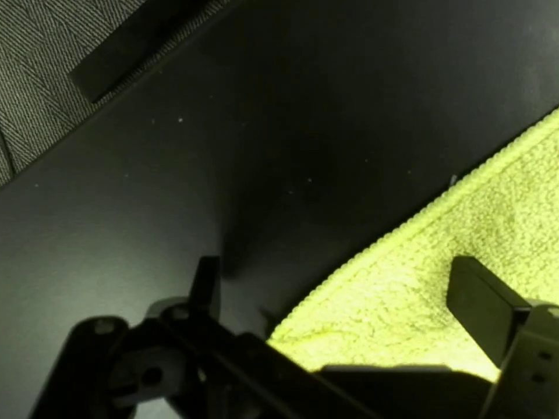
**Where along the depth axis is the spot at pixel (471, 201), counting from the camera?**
16.2 cm.

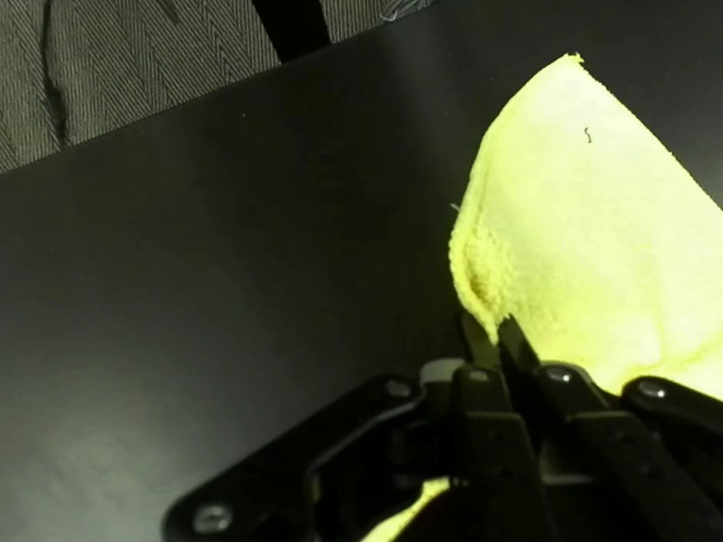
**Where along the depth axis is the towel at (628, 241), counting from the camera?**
16.1 cm.

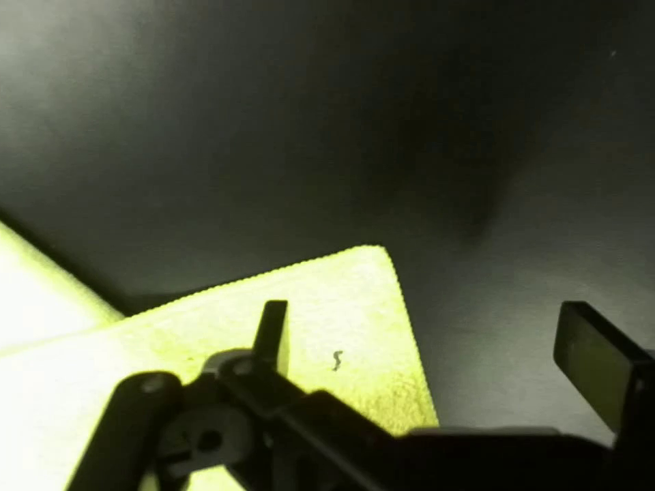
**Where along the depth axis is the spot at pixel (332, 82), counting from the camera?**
19.3 cm.

